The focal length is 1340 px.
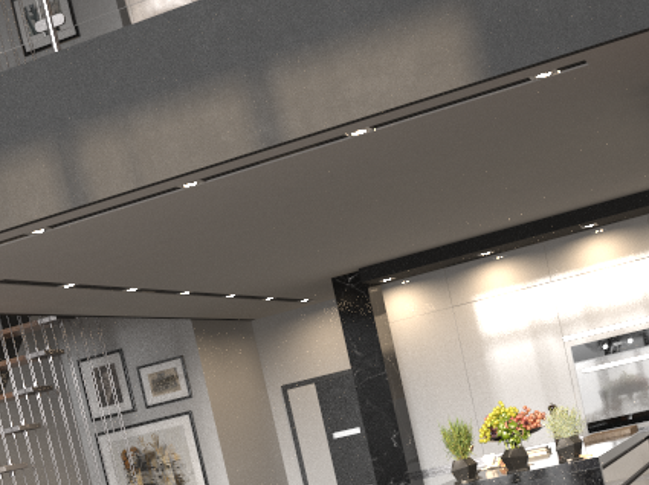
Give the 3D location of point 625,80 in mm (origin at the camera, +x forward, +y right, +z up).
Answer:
(5589, 1197, 625)

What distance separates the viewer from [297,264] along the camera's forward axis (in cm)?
873

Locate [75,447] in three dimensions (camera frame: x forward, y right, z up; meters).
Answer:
(10.59, -1.98, -1.61)

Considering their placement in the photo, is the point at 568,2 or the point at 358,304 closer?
the point at 568,2

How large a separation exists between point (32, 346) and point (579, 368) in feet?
13.7

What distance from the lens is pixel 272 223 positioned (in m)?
7.01

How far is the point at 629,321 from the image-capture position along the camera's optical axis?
372 inches

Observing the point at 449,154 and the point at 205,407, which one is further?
the point at 205,407

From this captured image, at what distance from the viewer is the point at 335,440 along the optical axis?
11.2 meters

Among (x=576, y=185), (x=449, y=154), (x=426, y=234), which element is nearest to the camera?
(x=449, y=154)

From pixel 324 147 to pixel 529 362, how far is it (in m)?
4.55

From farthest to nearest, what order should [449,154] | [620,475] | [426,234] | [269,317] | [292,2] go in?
[269,317], [426,234], [620,475], [449,154], [292,2]

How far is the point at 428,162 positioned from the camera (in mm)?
6348

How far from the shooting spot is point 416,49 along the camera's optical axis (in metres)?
5.13

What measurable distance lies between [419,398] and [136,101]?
494cm

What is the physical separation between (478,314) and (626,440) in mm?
2556

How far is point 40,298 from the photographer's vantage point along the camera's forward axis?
769cm

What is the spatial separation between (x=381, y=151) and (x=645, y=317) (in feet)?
13.6

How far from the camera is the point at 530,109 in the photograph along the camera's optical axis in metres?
5.72

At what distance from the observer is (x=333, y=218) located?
7.30 meters

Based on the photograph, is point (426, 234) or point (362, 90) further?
point (426, 234)

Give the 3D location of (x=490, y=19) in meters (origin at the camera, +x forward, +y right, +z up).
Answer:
(5.04, 0.59, 0.77)

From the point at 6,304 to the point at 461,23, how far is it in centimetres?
359
